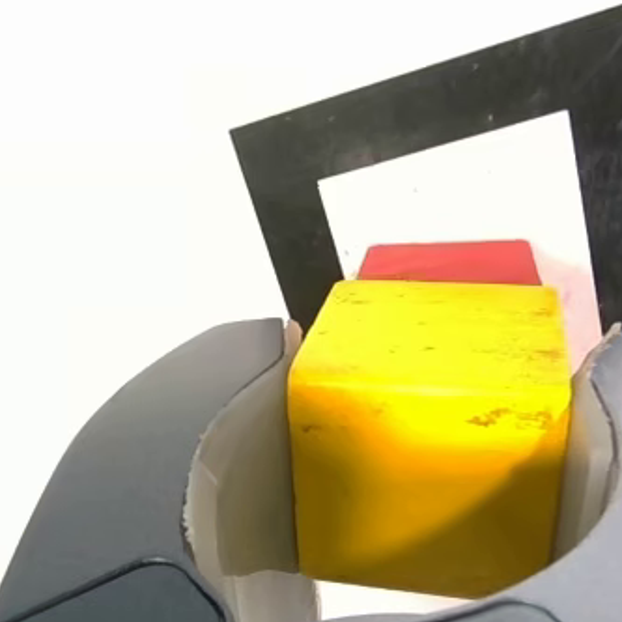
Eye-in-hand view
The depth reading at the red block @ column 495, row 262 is 16.8 centimetres.
